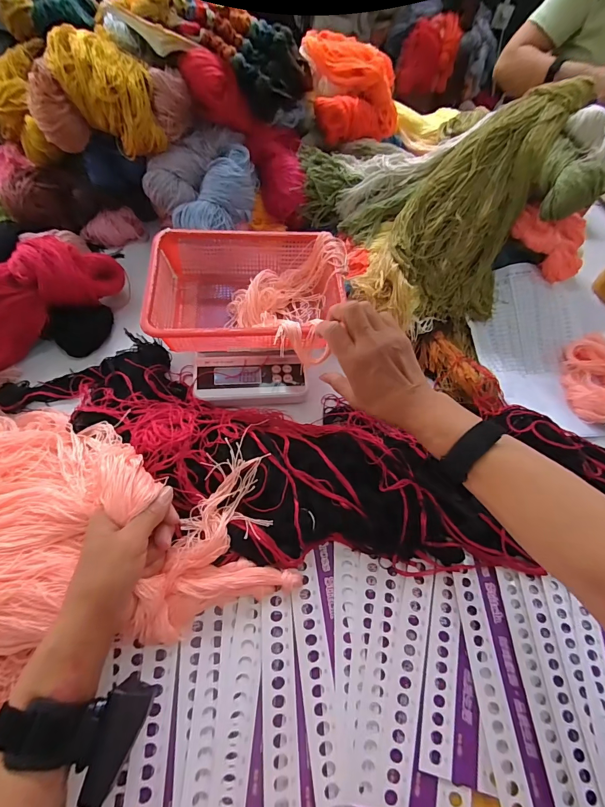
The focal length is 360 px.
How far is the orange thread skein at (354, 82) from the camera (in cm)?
68.9
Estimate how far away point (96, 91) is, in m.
0.461
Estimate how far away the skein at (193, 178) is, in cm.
56.2
